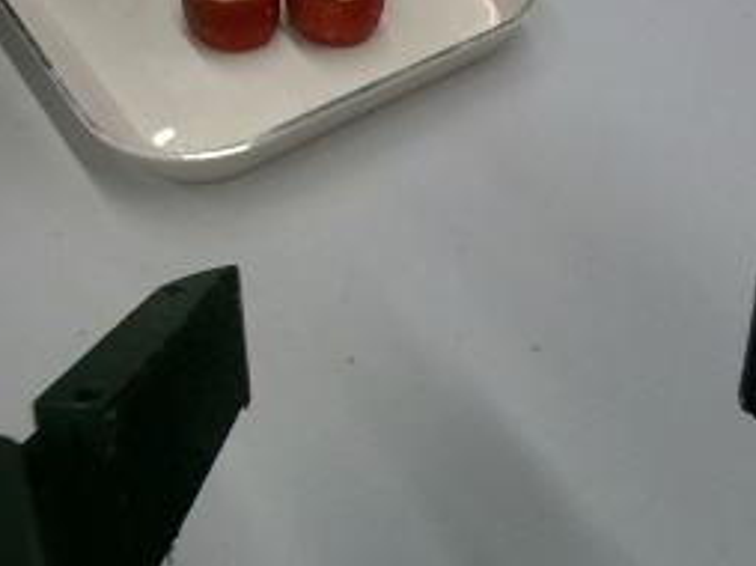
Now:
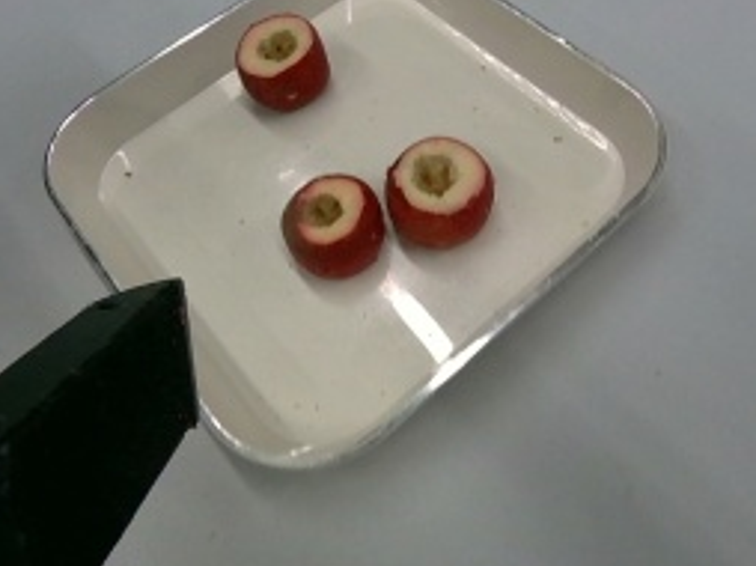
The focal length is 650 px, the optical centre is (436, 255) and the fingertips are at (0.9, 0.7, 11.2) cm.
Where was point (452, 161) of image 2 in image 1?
out of view
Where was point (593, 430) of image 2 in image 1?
[438, 203]
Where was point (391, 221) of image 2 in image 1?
[286, 11]
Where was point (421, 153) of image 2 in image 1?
out of view
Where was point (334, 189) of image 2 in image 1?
out of view
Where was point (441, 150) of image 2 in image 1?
out of view
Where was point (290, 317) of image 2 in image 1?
[174, 74]
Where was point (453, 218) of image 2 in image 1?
[345, 6]
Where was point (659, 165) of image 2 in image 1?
[528, 5]
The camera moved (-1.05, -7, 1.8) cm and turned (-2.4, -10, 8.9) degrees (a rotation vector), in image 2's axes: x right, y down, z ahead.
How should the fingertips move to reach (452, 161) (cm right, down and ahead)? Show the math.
Match in image 1: out of view, so can't triangulate
Estimated depth ~ 18.1 cm
Right of the camera = (x - centre x) * depth / focal length = (452 - 436) * 18.1 / 650 = 0.4 cm
Down from the camera = (y - centre y) * depth / focal length = (161 - 255) * 18.1 / 650 = -2.6 cm
Offset = (right, down, depth) - fingertips = (0.4, -2.6, 18.1) - (0.9, 0.7, 11.2) = (-0.5, -3.3, 6.9) cm
Would closing now pinch that exact spot? no
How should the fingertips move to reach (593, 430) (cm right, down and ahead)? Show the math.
Match in image 1: (438, 203)
Lens distortion: small
With the camera's turn undone = (438, 203) rotated by (2.4, 10, -8.9) degrees = (542, 166)
Disparity in y = 166 - 430 = -264 px
Pixels from centre = 166 - 255 = -89 px
Depth = (focal length * move down - pixels from centre * move ahead) / disparity = (650 * (-7) - (-89) * 1.8) / (-264) = (-4550 - (-160.2)) / (-264) = -4389.8 / (-264) = 16.6 cm
Right of the camera = (x - centre x) * depth / focal length = (593 - 436) * 16.6 / 650 = 4.0 cm
Down from the camera = (y - centre y) * depth / focal length = (430 - 255) * 16.6 / 650 = 4.5 cm
Offset = (right, down, depth) - fingertips = (4.0, 4.5, 16.6) - (0.9, 0.7, 11.2) = (3.1, 3.8, 5.4) cm
Would closing now pinch that exact spot? no
